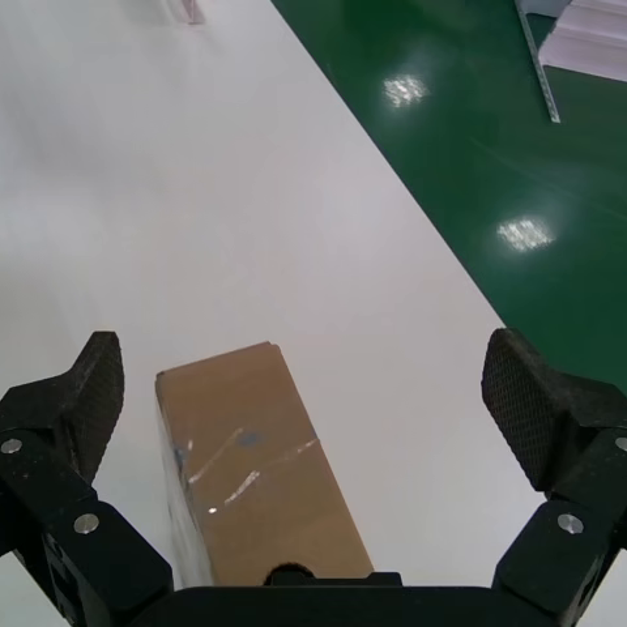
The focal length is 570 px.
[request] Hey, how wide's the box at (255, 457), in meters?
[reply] Roughly 0.054 meters.
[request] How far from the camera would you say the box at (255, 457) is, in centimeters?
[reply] About 19.7 centimeters from the camera.
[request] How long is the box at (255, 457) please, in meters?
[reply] Estimated 0.079 meters.
